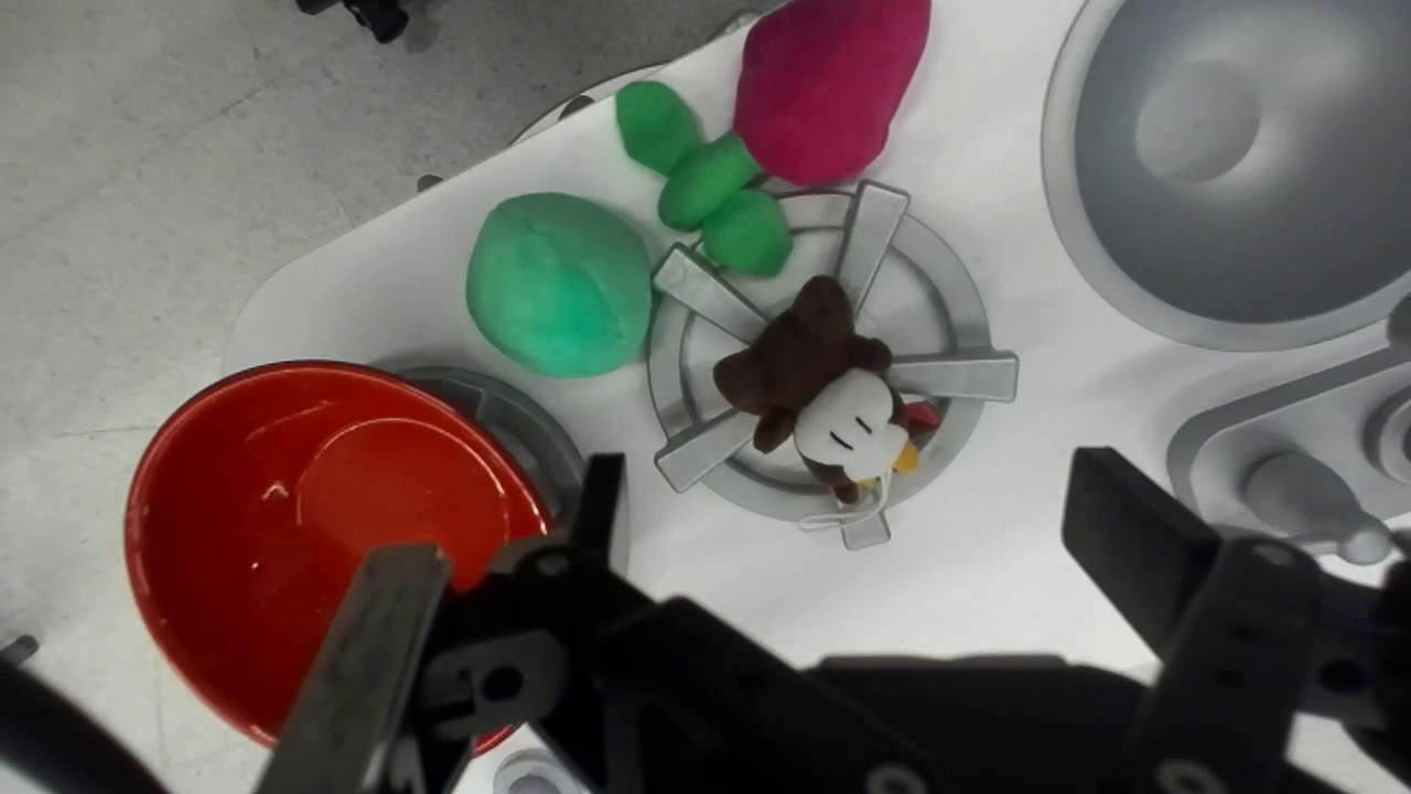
right or left: where does the red bowl at (200,529) have to go to get to the pink plush at (827,88)?
Answer:
right
Given that the red bowl at (200,529) won't move, must the bear plush toy go left or right to reach it?
Answer:
left
Consider the sink at (1058,165). Is the pink plush at (827,88) to its right or its left in the image?
Answer:
left
With respect to the stove burner at (959,378), what is the relative position of the round green plush at (561,288) along the camera's left/right, up/down and forward/back axes?
Answer:
left 143 mm / up 29 mm / back 32 mm
